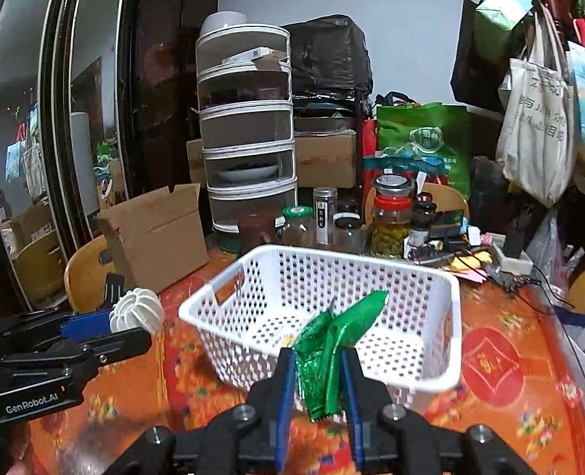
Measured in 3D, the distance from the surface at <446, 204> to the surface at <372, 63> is 81 centimeters.
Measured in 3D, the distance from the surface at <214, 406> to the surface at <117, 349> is 23 centimeters.
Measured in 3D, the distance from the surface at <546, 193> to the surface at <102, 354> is 93 centimeters.
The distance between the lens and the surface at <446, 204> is 96 centimeters.
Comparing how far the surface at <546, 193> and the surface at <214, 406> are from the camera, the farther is the surface at <546, 193>.
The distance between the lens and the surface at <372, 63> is 121 centimeters.
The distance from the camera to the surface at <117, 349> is 14 centimeters.
